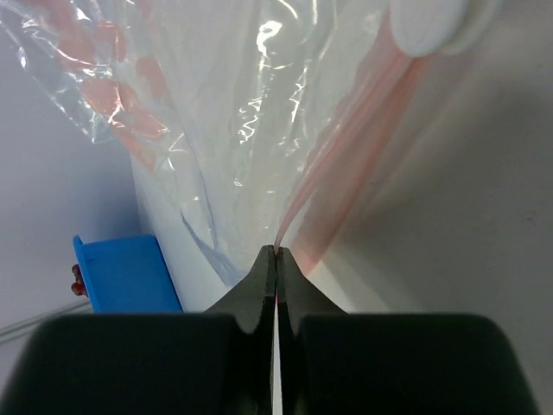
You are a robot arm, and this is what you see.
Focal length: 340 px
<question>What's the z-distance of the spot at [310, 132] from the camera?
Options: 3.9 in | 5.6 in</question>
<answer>5.6 in</answer>
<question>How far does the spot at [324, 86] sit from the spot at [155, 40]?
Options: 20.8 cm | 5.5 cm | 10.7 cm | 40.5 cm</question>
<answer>20.8 cm</answer>
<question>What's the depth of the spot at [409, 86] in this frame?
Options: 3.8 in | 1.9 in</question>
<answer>3.8 in</answer>
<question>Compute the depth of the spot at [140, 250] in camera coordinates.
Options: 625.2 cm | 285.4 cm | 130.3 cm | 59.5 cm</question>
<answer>59.5 cm</answer>
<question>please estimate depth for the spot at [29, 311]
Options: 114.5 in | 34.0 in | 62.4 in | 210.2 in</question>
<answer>34.0 in</answer>
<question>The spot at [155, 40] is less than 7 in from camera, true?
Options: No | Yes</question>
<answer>No</answer>
